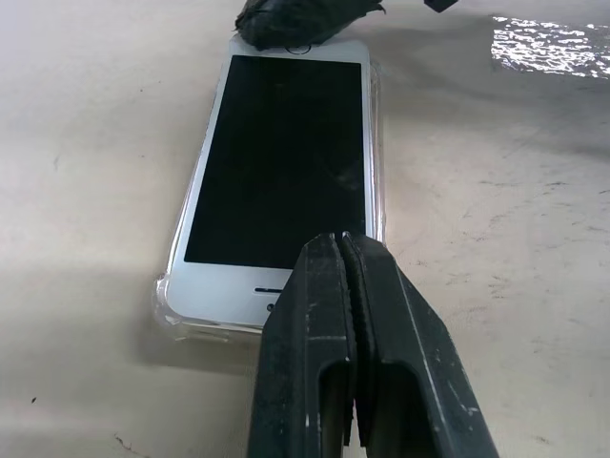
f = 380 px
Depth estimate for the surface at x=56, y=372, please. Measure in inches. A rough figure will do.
4in

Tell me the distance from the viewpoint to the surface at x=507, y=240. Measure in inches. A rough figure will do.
5in

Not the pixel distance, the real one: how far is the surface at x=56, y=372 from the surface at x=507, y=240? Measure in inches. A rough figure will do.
5in

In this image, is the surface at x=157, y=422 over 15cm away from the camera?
Nope

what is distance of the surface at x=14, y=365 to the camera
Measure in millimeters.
96mm

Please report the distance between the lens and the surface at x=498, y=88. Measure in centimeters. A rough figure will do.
16cm

